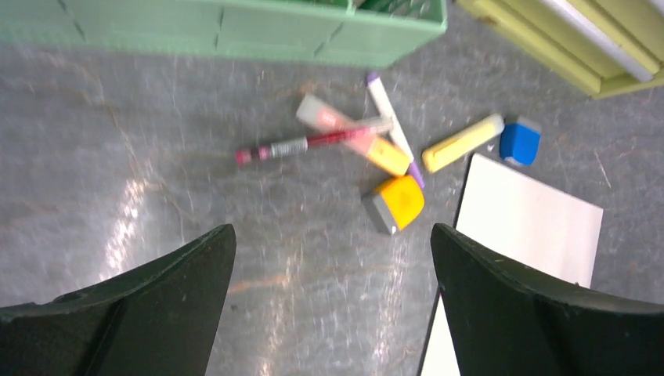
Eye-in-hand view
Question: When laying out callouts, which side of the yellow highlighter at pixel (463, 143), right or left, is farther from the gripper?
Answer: Right

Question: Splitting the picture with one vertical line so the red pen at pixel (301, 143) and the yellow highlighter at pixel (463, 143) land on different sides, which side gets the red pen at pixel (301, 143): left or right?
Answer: Left

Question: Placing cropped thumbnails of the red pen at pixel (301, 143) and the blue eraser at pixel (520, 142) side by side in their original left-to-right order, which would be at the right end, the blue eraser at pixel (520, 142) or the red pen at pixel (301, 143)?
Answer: The blue eraser

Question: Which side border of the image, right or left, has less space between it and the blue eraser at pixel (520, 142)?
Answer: Right

